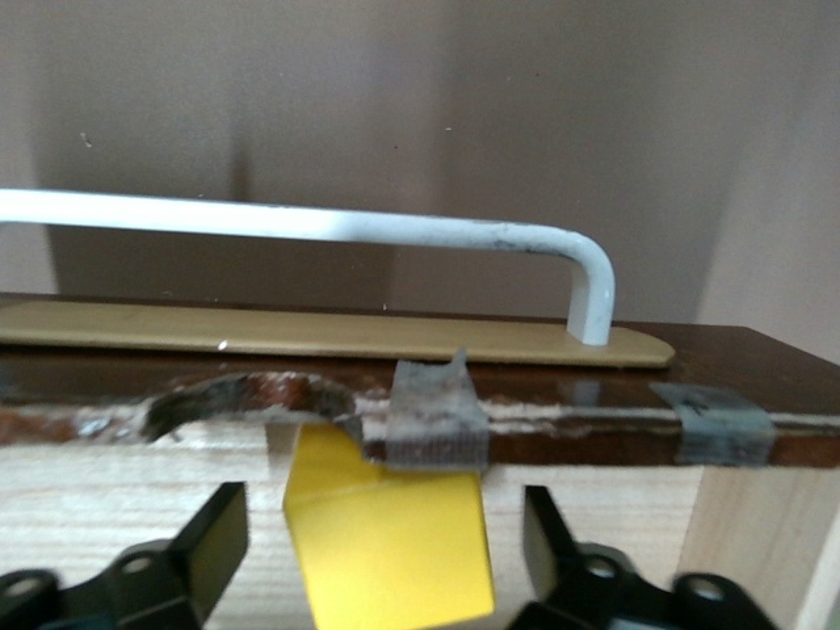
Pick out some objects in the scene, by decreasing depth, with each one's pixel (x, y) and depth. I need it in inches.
- yellow cube: [377, 547]; 5.5 in
- white metal handle: [592, 298]; 5.1 in
- gray tape: [719, 427]; 4.2 in
- gray tape: [436, 420]; 4.0 in

